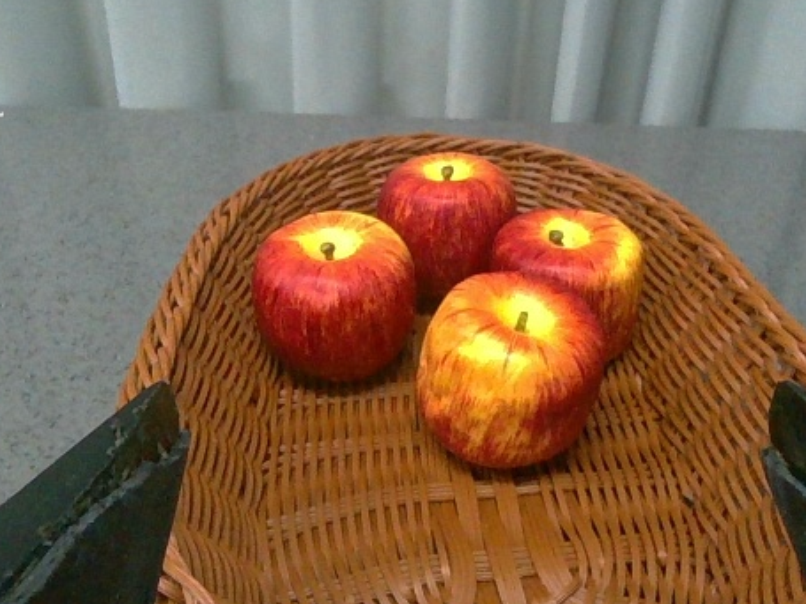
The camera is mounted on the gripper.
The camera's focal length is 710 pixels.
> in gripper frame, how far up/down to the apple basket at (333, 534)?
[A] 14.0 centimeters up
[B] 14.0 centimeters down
B
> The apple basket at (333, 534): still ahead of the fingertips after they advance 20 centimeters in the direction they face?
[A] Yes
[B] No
B
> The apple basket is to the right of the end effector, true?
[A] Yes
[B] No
B
